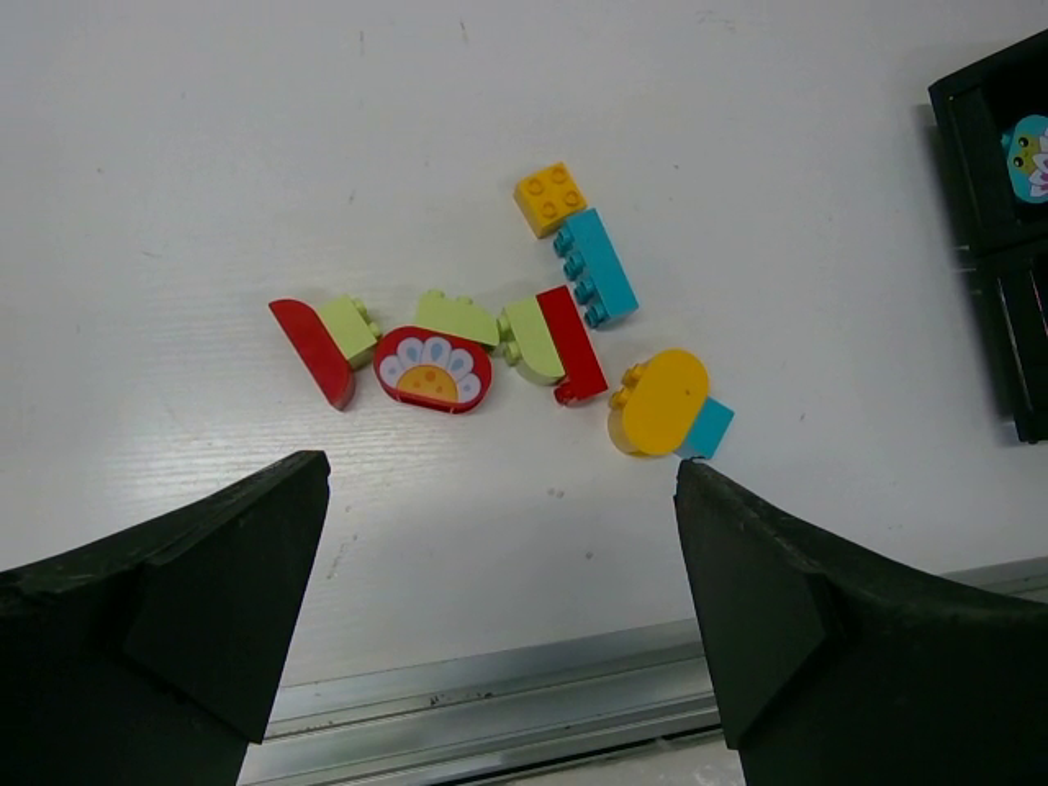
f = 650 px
Input: Coming at the yellow lego near [344, 315] from the same side as the cyan lego near [711, 424]: is that the left or right in the camera image?
Output: Right
Input: To check whether a tray fits between them, you run a ruler from the cyan lego near [711, 424] toward the yellow lego near [344, 315]. Which way in the picture does it point, right or left?
Output: Left
